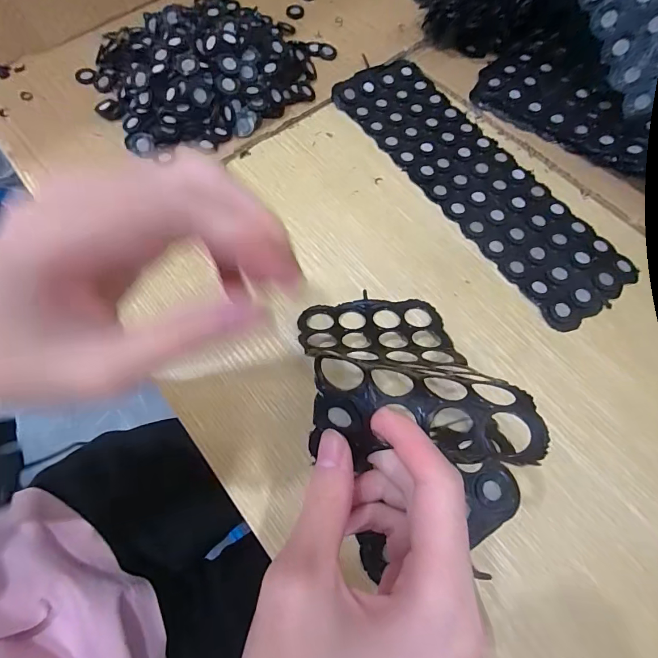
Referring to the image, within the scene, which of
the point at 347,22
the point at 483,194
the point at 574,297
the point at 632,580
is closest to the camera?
the point at 632,580

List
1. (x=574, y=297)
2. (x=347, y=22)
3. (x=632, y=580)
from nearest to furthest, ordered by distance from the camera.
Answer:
(x=632, y=580) → (x=574, y=297) → (x=347, y=22)

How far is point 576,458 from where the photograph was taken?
0.25 metres

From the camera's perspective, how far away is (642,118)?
0.31 metres

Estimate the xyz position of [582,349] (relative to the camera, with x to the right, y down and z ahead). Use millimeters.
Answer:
(177, 14, 278)

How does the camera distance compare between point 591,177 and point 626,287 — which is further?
point 591,177

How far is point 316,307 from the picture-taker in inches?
11.20

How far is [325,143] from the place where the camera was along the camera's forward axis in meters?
0.35

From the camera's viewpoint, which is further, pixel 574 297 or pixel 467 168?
pixel 467 168

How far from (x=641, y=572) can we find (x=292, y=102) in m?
0.42

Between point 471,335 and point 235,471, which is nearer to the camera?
point 235,471

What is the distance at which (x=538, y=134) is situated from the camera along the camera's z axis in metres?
0.36

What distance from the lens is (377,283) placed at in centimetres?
29.4

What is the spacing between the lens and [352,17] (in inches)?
16.54

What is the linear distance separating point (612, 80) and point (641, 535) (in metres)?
0.33

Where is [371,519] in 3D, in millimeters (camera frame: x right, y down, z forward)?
(19, 83, 173)

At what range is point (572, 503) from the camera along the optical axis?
23.7 cm

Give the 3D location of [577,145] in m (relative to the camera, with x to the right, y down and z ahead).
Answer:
(0.216, -0.159, 0.345)

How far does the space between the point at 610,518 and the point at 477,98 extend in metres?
0.36

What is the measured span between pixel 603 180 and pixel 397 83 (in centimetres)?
20.7

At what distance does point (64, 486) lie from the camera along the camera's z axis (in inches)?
14.75

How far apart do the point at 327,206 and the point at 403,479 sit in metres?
0.23

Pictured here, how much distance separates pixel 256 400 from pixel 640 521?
24.1 centimetres
